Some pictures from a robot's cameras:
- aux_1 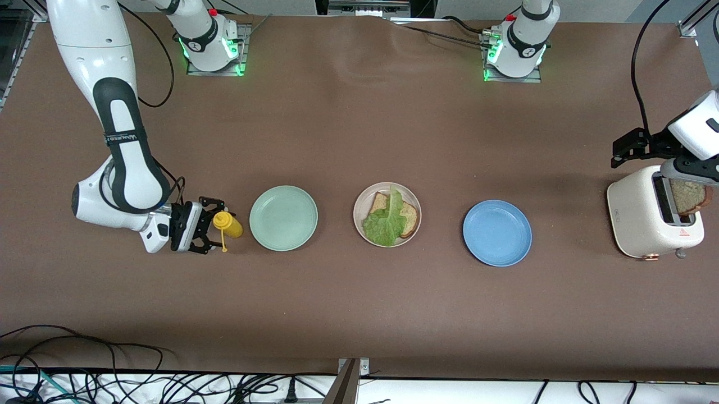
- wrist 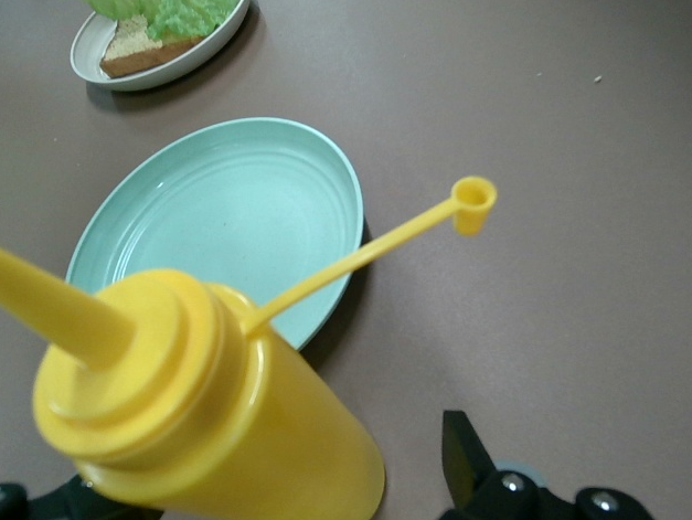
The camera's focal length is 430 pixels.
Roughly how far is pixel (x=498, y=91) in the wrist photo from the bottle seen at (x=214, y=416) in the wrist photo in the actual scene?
About 28.4 cm

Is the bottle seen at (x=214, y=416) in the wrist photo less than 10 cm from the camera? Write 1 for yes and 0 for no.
1

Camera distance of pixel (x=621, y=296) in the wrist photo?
About 20.3 cm

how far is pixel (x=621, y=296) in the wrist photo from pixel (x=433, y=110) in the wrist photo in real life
About 16.9 cm

